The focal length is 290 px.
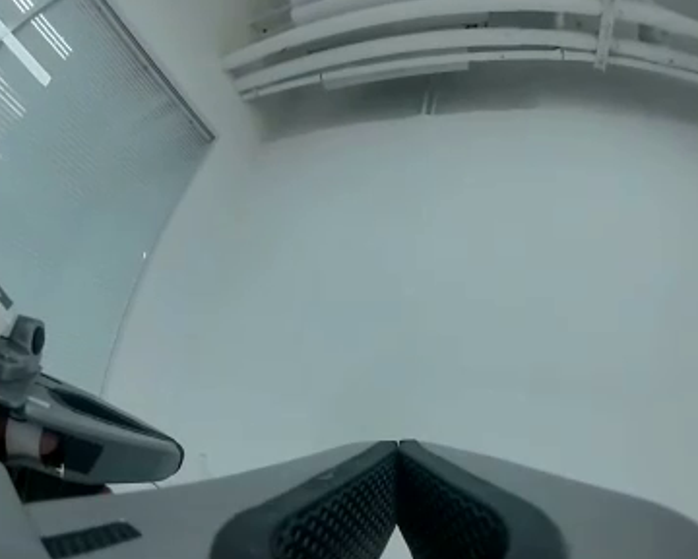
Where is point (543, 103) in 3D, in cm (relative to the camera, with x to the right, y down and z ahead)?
(100.4, -97.7, 122.7)

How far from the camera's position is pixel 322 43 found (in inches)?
56.78

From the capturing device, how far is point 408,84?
5.530ft

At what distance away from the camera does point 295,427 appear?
962 millimetres

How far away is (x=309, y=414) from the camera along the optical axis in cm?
96.5

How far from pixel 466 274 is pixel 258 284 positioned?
2.916 feet

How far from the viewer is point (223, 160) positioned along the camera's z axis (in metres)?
1.680

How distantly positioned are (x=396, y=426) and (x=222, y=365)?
2.544ft

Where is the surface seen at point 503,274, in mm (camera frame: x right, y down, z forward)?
(535, -22, 926)

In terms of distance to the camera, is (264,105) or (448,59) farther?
(264,105)

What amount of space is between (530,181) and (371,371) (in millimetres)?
1006

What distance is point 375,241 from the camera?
118.9 centimetres

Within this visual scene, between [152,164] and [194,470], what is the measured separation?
4.549 ft

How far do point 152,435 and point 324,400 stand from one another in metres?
0.871

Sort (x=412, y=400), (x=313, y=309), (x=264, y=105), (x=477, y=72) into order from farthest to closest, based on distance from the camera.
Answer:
(x=264, y=105), (x=477, y=72), (x=313, y=309), (x=412, y=400)

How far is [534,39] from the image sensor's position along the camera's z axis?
0.996 metres

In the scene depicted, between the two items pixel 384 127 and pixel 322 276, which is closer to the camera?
pixel 322 276

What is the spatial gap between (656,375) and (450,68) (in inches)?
67.99

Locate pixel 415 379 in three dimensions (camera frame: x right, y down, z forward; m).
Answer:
(0.210, 0.323, 0.888)

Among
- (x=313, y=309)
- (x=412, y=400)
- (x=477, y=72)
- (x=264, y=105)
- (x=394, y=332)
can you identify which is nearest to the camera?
(x=412, y=400)

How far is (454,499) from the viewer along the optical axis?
0.070 meters

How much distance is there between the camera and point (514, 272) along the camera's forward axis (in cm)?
91.3
